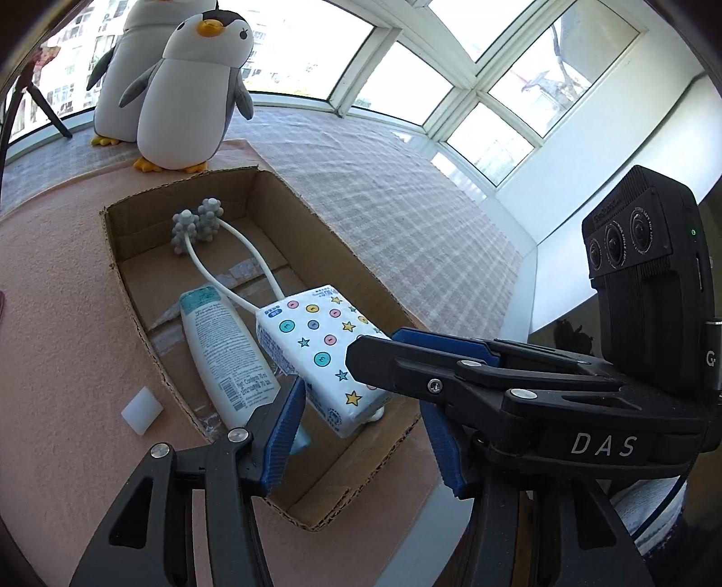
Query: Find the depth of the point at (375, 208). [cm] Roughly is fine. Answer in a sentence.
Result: The distance from the camera to the point at (375, 208) comes out to 44 centimetres.
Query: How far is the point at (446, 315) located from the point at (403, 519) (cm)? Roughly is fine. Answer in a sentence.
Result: The distance of the point at (446, 315) from the point at (403, 519) is about 27 centimetres.
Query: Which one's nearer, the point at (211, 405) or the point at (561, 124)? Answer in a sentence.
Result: Of the point at (211, 405) and the point at (561, 124), nearest the camera position is the point at (211, 405).
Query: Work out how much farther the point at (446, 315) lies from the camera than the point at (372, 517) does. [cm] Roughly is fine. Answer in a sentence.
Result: Relative to the point at (372, 517), the point at (446, 315) is further back by 20 centimetres.
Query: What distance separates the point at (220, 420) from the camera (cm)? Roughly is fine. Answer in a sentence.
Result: The picture puts the point at (220, 420) at a depth of 16 centimetres.
